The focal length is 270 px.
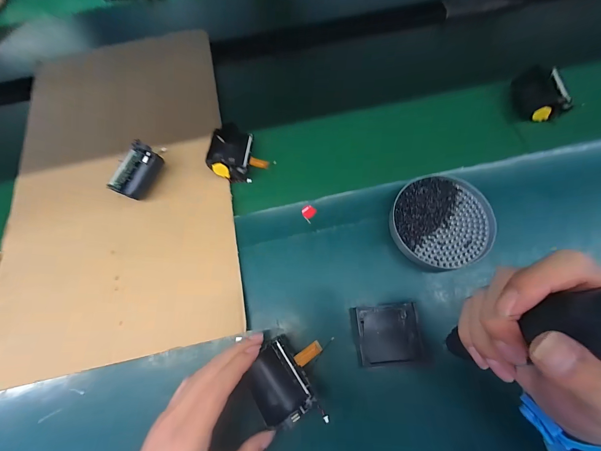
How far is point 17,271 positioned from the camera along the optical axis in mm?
339

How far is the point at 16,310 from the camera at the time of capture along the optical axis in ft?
1.060

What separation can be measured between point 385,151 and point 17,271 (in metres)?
0.532

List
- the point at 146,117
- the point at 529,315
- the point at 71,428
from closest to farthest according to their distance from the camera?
1. the point at 529,315
2. the point at 71,428
3. the point at 146,117

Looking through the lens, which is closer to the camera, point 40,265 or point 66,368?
point 66,368

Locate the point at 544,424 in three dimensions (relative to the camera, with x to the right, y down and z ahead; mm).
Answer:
(176, 144, 195)

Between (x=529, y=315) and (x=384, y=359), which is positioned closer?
(x=529, y=315)

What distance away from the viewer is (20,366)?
305mm

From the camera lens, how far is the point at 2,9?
1.730 feet

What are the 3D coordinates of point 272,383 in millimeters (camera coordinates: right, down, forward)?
(-29, 162, 276)

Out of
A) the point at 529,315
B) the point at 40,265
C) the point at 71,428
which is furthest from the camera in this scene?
the point at 40,265

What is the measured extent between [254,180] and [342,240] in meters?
0.151

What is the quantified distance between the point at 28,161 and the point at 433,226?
1.849 feet

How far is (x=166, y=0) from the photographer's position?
1.804 ft

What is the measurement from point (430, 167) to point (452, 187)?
8.0cm

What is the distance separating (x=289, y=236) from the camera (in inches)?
13.26

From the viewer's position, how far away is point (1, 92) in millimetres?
480

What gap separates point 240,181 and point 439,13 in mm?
469

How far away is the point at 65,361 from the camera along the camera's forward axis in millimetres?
310

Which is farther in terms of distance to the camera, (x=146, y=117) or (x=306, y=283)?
(x=146, y=117)

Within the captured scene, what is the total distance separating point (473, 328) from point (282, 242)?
8.36 inches

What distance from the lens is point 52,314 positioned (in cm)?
32.8

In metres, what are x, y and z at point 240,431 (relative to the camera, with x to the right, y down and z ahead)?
(-0.055, 0.187, 0.245)
